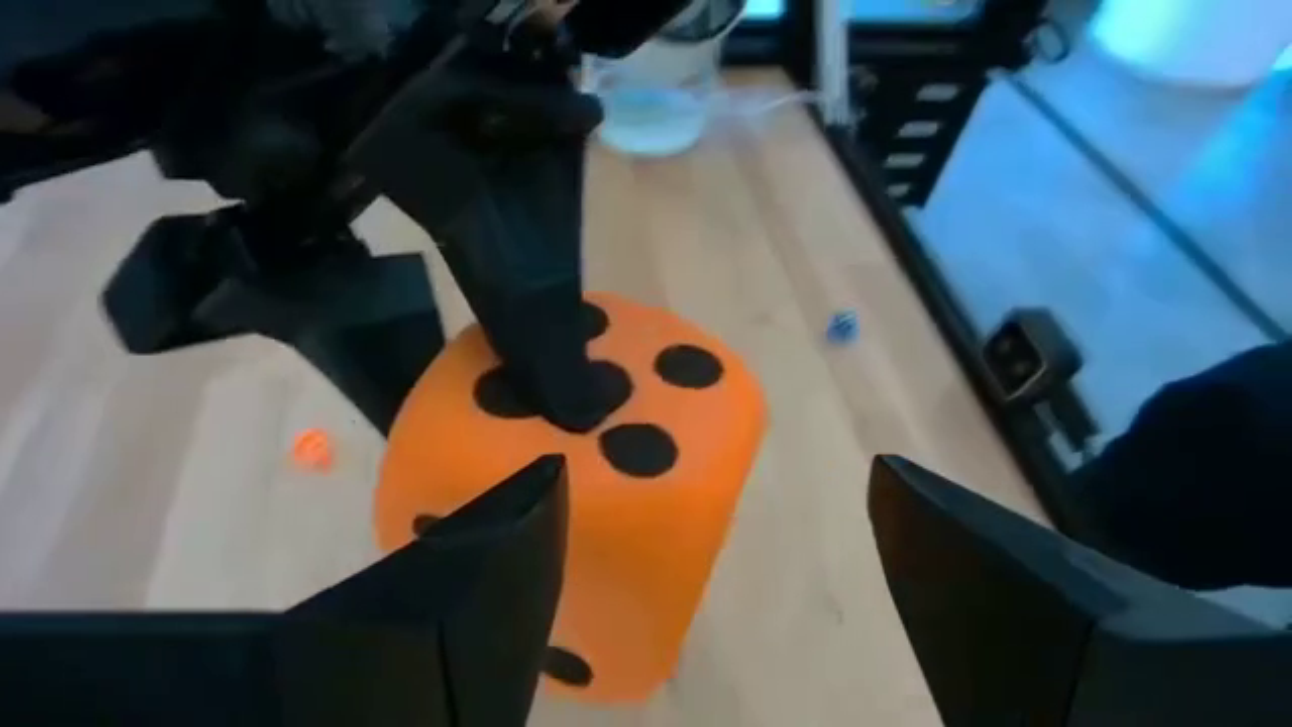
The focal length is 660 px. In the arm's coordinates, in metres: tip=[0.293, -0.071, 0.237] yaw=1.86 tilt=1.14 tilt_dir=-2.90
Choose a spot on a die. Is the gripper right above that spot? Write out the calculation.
Die: pixel (661, 463)
Where the gripper would land: (671, 617)
Offset right in the image ≈ -0.006 m
Offset up in the image ≈ 0.021 m
Image right, in the arm's axes = (cos(yaw), sin(yaw)) = (cos(1.86), sin(1.86)) = (-0.285, 0.958)
Image up, in the arm's axes = (-sin(yaw), cos(yaw)) = (-0.958, -0.285)
Move = offset right * image right + offset up * image up = -0.006 * (-0.285, 0.958) + 0.021 * (-0.958, -0.285) = (-0.018, -0.012) m
Goal = tip + move = (0.293, -0.071) + (-0.018, -0.012) = (0.275, -0.083) m
Length of the move = sqrt((-0.018)^2 + (-0.012)^2) = 0.022 m
Lined up (within 0.02 m)? 0.022 >= 0.02, so no
